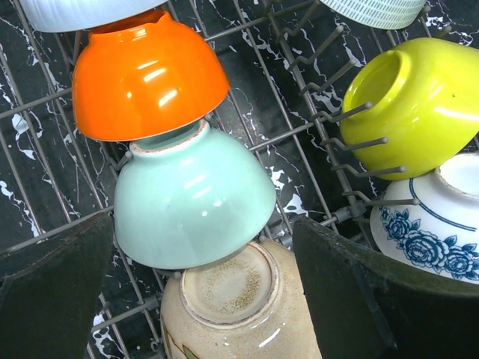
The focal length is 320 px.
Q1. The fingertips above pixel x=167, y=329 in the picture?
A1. Yes

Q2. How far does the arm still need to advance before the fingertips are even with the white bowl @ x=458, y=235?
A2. 0.018 m

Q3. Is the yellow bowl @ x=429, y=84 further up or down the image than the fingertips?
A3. Up

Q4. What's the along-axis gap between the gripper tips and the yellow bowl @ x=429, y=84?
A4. 0.095 m

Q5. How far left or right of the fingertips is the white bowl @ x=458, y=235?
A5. Right: 0.156 m

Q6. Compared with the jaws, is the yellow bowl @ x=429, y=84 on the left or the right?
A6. Right

